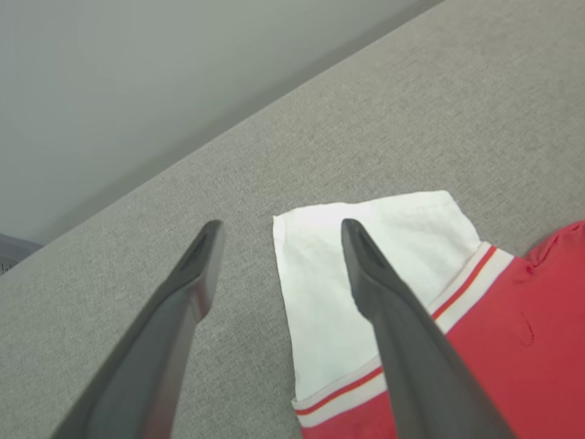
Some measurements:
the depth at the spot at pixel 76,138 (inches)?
About 15.9 in.
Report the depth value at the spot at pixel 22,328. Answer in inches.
About 9.1 in.
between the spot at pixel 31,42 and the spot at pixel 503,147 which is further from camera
The spot at pixel 31,42.
